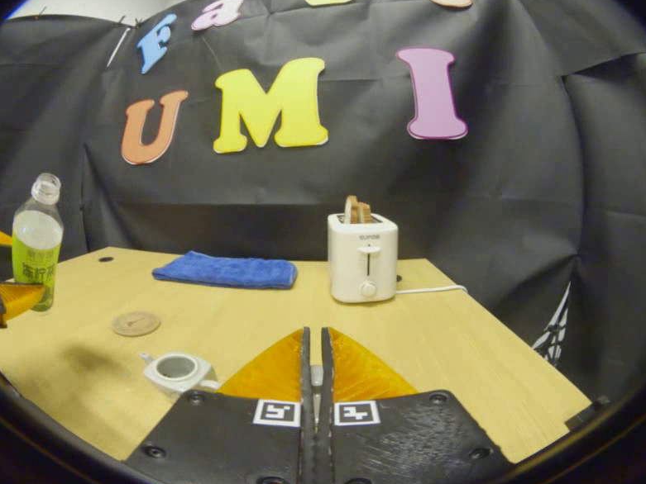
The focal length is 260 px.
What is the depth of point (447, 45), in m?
0.521
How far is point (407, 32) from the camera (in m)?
0.563
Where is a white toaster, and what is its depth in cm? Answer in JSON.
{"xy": [362, 242], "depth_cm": 45.0}
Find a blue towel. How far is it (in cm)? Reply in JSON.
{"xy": [248, 272], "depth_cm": 59.3}
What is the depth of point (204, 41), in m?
0.706
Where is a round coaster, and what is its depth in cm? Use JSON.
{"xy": [138, 322], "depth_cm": 34.2}
